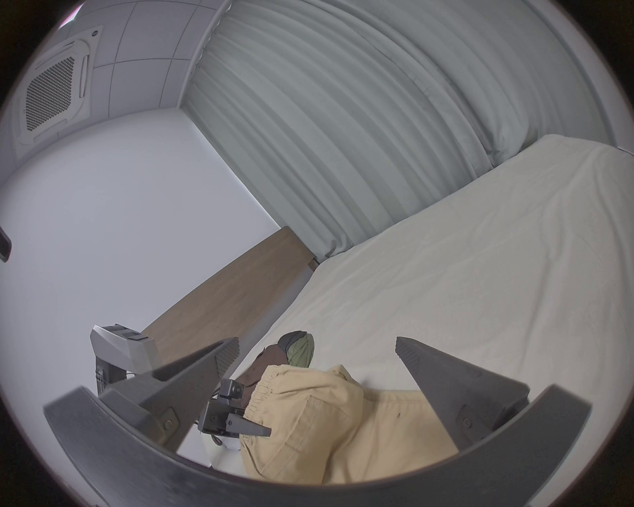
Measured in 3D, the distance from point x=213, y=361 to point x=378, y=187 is 1189mm.
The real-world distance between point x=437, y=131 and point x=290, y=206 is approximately 1187mm.
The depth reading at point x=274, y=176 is 1315mm.
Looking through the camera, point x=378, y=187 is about 1046mm away.
